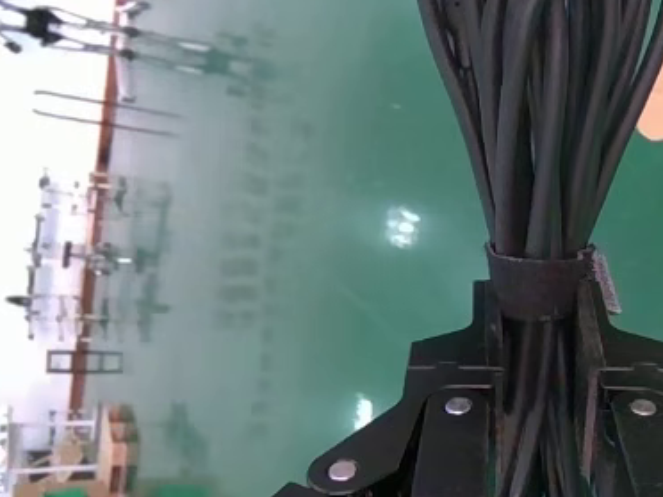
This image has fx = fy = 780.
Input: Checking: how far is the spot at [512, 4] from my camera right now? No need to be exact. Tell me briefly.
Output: Around 129 mm.
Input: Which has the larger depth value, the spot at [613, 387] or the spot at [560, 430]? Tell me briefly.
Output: The spot at [560, 430], I'd say.
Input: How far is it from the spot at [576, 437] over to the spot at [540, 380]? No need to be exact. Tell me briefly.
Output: approx 14 mm
